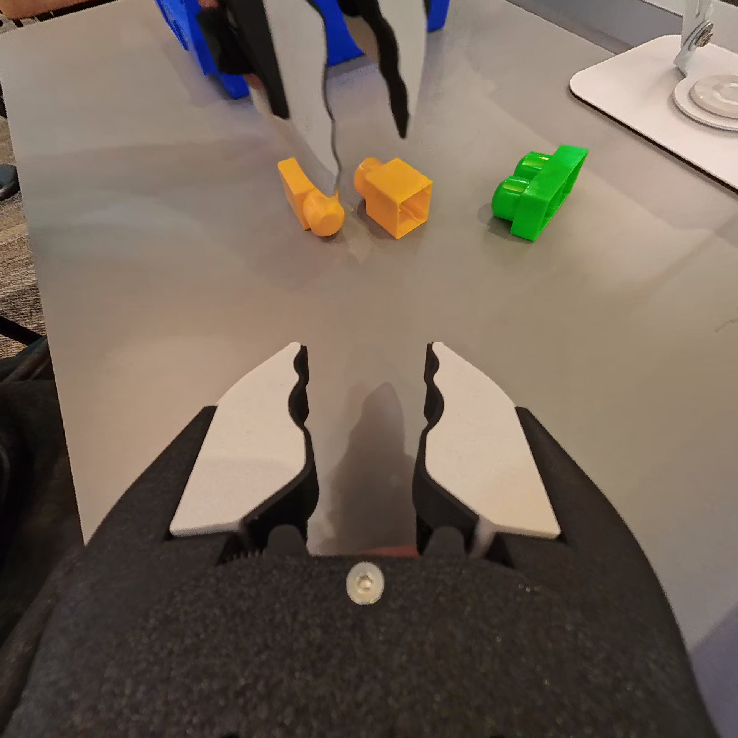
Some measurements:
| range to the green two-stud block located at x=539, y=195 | 19.9 cm |
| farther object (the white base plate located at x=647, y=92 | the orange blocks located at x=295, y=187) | the white base plate |
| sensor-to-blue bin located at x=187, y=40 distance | 28.5 cm |
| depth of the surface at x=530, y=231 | 21.8 cm |
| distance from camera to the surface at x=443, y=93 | 30.9 cm |
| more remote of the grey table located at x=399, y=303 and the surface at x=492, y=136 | the surface at x=492, y=136 |
